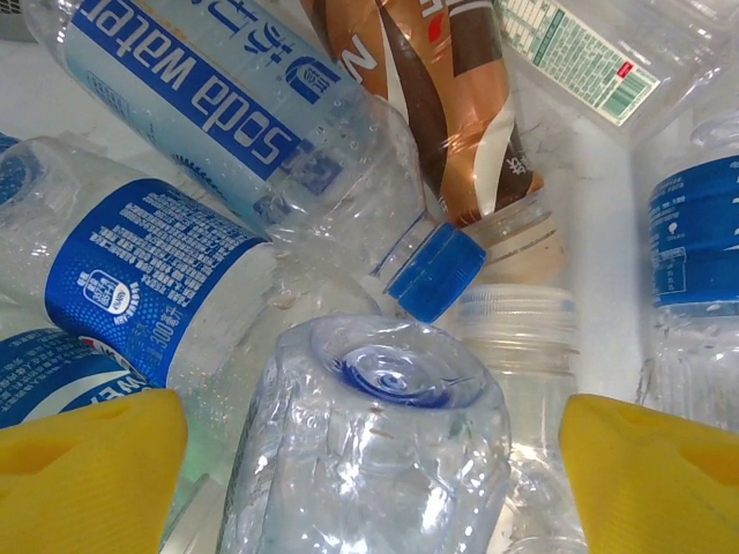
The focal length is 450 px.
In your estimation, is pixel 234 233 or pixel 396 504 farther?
pixel 234 233

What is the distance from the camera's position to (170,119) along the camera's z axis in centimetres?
12.8

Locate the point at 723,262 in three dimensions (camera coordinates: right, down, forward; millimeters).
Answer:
(111, -4, 139)

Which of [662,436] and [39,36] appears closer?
[662,436]

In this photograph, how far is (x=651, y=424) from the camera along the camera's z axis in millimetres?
76

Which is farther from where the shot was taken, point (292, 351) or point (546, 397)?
point (546, 397)

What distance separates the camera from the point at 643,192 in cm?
19.0

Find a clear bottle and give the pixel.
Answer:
(381, 381)

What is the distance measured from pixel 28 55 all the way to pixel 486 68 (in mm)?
184

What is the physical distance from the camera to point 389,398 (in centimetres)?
8.2

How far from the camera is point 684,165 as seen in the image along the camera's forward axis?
192 millimetres

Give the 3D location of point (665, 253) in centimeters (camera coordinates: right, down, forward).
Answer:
(10.5, -0.8, 15.8)

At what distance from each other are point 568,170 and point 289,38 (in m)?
0.125

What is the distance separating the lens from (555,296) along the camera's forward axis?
0.464 ft

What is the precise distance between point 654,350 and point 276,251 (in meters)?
0.154

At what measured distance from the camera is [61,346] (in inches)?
5.07

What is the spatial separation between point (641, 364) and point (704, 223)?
0.063m

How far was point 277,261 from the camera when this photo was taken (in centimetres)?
13.1
